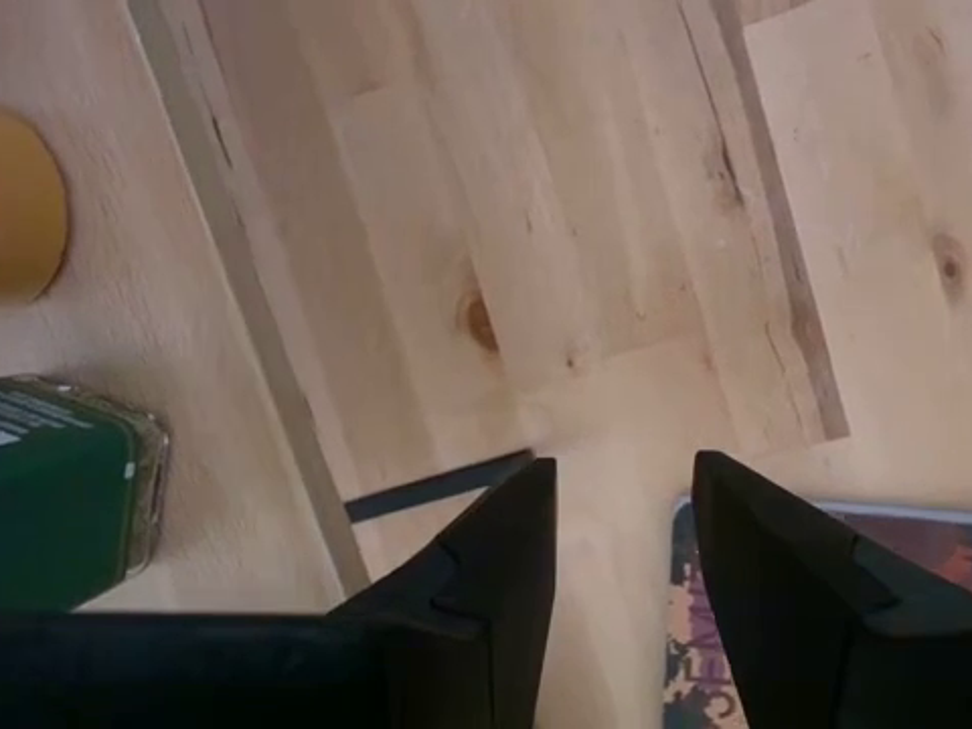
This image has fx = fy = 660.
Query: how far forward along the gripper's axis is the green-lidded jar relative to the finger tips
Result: 1.7 cm
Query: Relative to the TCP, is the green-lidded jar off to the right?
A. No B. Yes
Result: A. No
